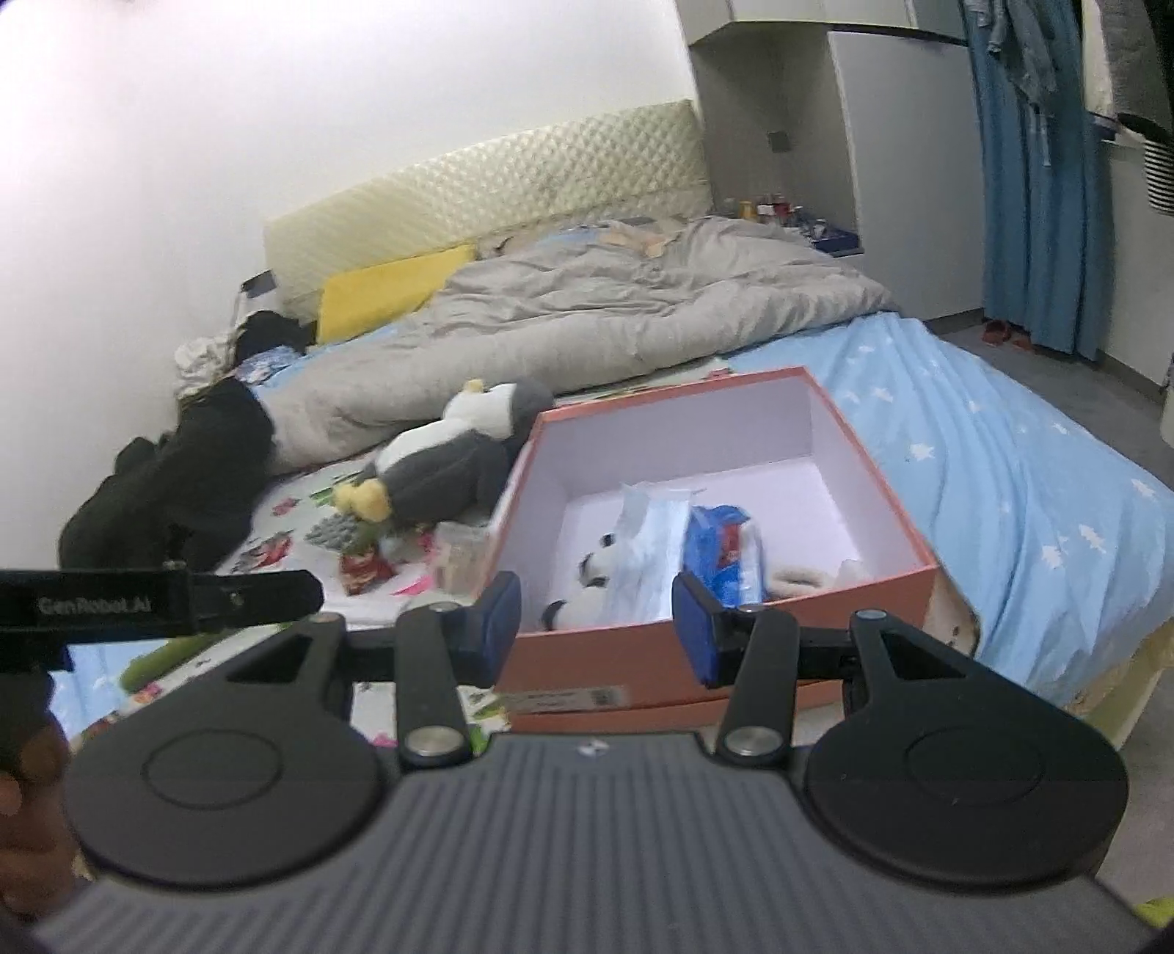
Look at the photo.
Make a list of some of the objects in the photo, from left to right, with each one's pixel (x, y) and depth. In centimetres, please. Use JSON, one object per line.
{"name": "blue plastic packet", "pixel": [255, 370], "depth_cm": 172.1}
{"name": "grey blanket", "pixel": [316, 387], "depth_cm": 102.9}
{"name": "yellow pillow", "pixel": [354, 303], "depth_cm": 185.0}
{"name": "penguin plush toy", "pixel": [437, 471], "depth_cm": 62.1}
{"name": "panda plush toy", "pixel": [584, 609], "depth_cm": 42.9}
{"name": "quilted headboard", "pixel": [649, 160], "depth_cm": 192.0}
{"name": "blue plastic packet", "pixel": [723, 549], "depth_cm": 44.6}
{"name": "pink cardboard box", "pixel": [773, 445], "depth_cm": 61.4}
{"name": "white cabinet", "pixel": [876, 135], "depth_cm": 155.0}

